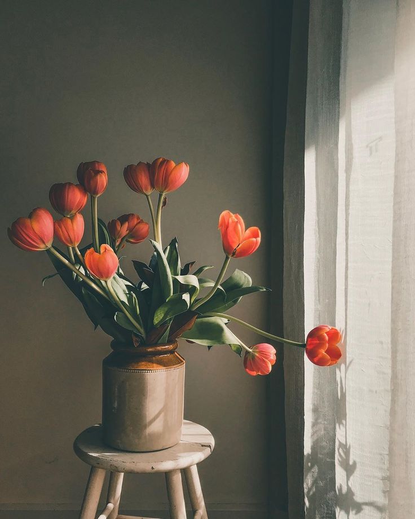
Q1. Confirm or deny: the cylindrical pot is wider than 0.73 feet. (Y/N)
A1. N

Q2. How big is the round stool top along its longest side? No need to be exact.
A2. 1 foot

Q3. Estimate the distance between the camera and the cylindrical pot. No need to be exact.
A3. 5 feet

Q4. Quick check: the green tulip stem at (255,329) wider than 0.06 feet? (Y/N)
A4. N

